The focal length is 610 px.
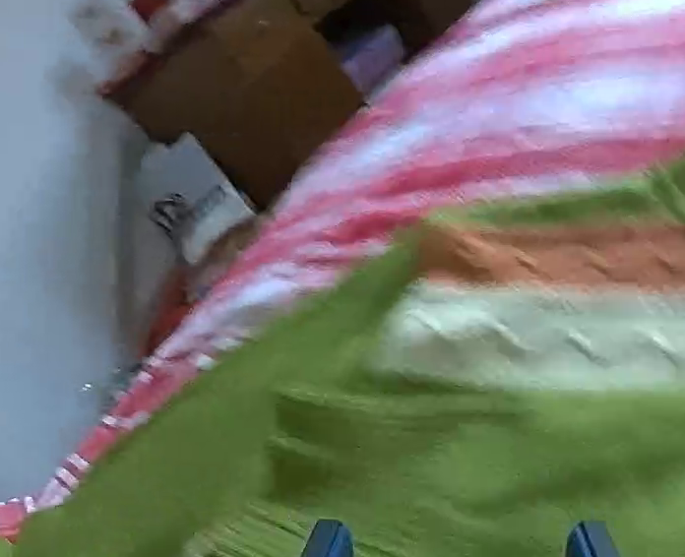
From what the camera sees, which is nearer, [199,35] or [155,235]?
[199,35]

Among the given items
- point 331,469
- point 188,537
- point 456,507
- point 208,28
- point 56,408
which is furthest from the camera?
point 56,408

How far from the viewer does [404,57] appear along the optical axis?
6.648ft

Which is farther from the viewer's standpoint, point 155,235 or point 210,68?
point 155,235

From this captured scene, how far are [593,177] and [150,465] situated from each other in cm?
26.3

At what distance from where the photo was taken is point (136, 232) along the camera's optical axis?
1837 millimetres

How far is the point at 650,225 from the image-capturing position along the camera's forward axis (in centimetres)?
21.0

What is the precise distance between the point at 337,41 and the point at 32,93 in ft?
3.167

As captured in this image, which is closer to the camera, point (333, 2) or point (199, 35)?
point (199, 35)

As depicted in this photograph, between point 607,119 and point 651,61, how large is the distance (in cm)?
7.3

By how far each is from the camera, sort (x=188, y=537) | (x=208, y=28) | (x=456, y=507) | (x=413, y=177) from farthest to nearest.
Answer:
(x=208, y=28)
(x=413, y=177)
(x=188, y=537)
(x=456, y=507)

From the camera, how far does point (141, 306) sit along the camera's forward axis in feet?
6.005

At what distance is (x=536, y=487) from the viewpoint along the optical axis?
15.1 cm

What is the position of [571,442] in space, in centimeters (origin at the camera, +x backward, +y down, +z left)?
(-15.6, 4.5, -6.3)

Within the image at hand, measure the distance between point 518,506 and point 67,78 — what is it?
1943 mm

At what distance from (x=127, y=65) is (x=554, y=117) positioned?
164.3 cm

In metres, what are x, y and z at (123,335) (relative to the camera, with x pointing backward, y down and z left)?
(-1.785, 0.151, 0.679)

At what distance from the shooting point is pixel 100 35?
161.1 centimetres

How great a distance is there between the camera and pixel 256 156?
1632mm

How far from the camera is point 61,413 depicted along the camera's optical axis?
163.5cm

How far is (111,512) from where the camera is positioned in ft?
0.977

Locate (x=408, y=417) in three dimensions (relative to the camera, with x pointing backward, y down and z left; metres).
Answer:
(-0.196, 0.046, -0.022)

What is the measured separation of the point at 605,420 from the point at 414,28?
2015mm
